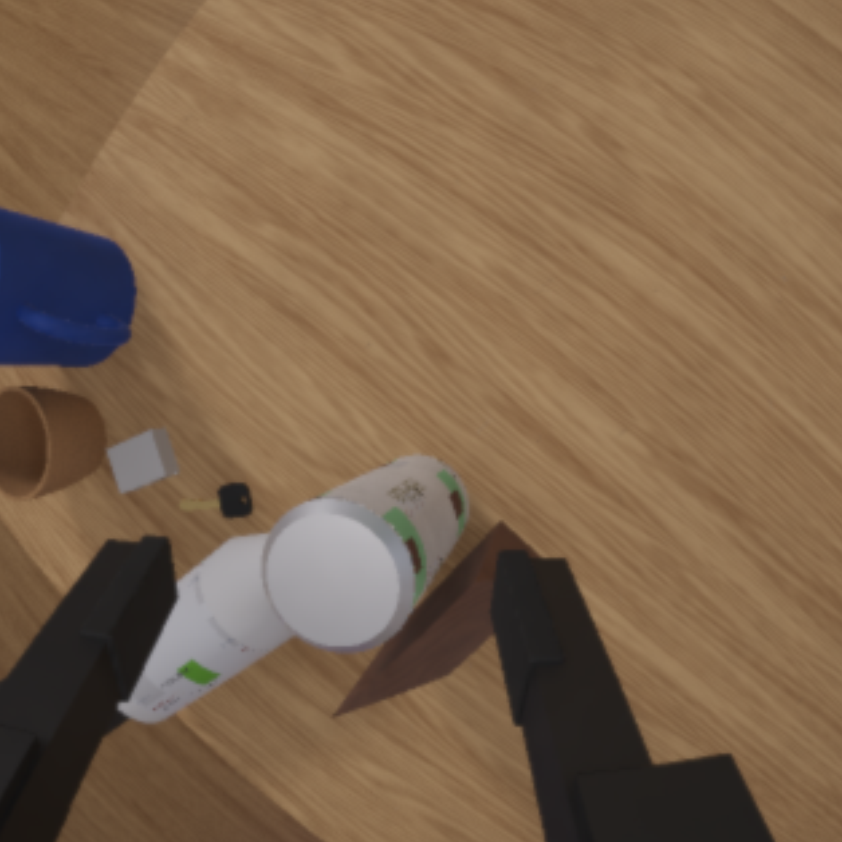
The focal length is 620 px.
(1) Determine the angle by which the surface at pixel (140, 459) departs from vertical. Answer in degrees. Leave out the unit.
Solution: 90
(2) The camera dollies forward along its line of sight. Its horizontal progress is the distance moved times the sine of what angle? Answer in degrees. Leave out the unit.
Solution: 12
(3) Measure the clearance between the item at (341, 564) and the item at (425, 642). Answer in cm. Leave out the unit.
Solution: 1.0
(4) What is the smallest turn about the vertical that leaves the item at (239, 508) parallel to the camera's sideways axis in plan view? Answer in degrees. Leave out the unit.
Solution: 9
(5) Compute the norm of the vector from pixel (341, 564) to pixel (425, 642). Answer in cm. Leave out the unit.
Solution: 6.3
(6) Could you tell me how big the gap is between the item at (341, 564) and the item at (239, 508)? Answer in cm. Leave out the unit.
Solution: 7.0
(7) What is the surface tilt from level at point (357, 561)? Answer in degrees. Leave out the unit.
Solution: 0
